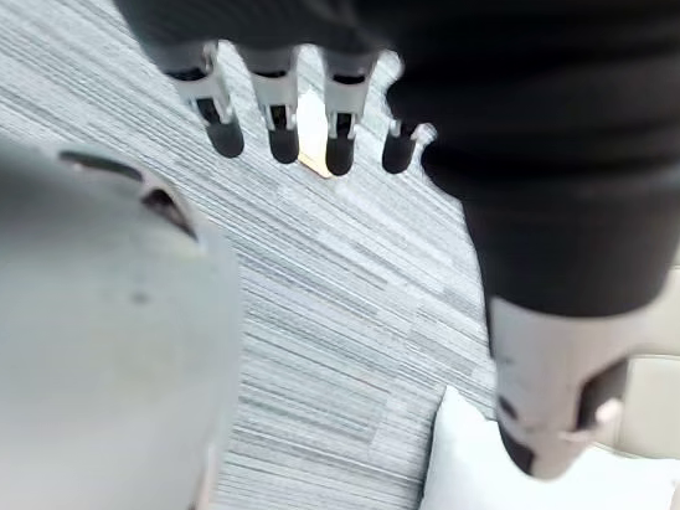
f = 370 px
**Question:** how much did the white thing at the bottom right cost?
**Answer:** i can't tell its price from a photo.

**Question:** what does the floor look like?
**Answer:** grey with streaky stripes

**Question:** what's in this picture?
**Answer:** a close-up of a black and silver robot hand over a grey striped floor, with a blurry pale shape on the left and something white at the bottom right.

**Question:** Give me the direct distance from the point near x=526, y=505 to the surface at x=277, y=25. (Unit: cm) No need to be exact.
**Answer:** 72cm.

